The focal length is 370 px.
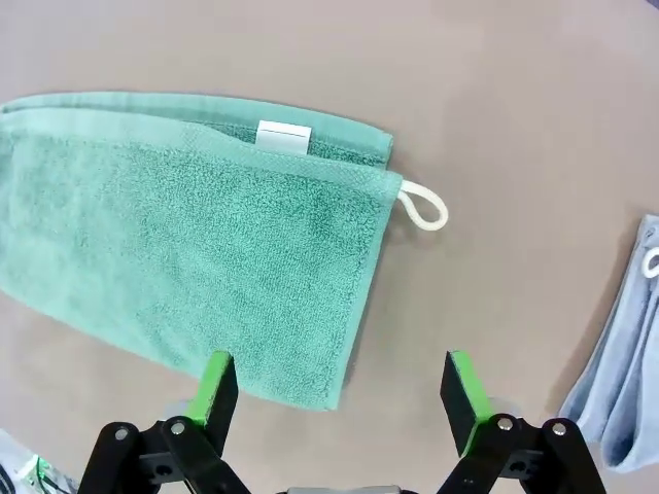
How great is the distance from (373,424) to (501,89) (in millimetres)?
234

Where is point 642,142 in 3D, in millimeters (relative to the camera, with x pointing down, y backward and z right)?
(-72, -178, 205)

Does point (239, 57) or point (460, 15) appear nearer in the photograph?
point (460, 15)

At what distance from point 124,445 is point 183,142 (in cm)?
18.2

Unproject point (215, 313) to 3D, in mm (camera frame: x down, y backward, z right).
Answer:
(40, -231, -75)

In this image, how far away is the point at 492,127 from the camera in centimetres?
19.2

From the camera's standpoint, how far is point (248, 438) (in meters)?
0.262

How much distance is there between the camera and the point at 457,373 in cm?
11.4

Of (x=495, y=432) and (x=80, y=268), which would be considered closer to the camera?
(x=495, y=432)

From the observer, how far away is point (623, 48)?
0.544 feet

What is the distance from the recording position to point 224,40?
0.652 feet

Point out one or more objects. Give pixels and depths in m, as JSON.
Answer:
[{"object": "white label", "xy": [283, 136], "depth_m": 0.208}]

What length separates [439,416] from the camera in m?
0.237

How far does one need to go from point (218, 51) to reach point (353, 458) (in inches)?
11.71

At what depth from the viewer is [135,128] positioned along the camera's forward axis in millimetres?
214

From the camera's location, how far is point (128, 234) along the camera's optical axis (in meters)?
0.231

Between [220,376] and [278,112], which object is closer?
[220,376]

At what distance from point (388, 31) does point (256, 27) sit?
3.09 inches
